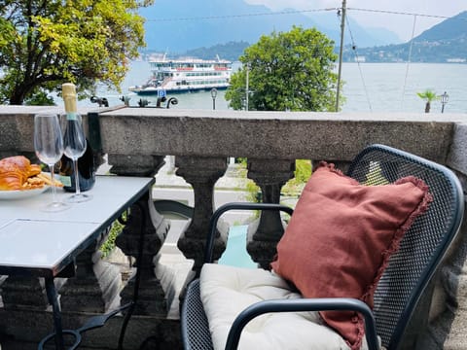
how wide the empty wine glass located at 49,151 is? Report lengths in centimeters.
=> About 7cm
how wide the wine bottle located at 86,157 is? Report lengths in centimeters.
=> About 8cm
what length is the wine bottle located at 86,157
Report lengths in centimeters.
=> About 29cm
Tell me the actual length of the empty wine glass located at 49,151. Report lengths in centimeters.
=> About 25cm
